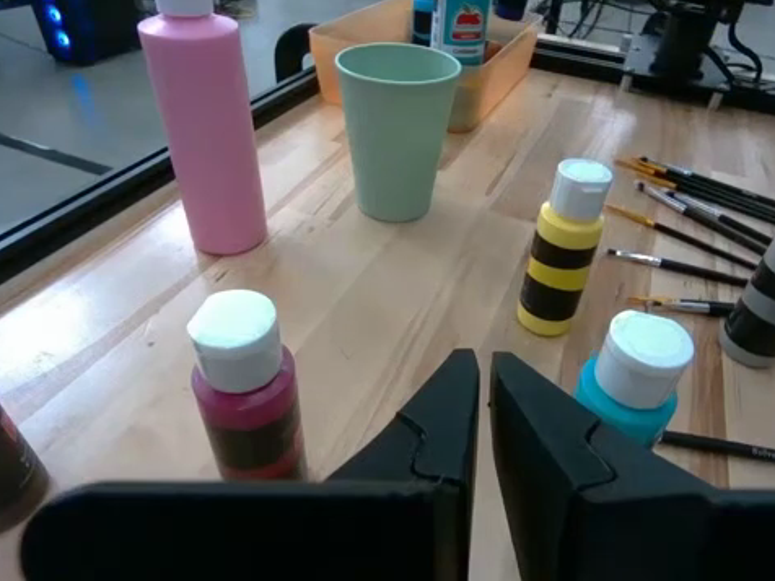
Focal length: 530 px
Question: If a pointer landed on the yellow-and-black banded bottle at (569,231) when it was meant for the pink paint bottle at (189,36), which direction would correct it, left or right?
Answer: Left

Question: To start with the rightmost of the two items in the image, which should the arm pick up, the yellow-and-black banded bottle at (569,231) or the pink paint bottle at (189,36)?
Answer: The yellow-and-black banded bottle

Question: To drag a selection box from the center of the yellow-and-black banded bottle at (569,231) to the center of the pink paint bottle at (189,36) in top-origin pixel coordinates, would the y displacement be positive or negative?
Answer: Negative

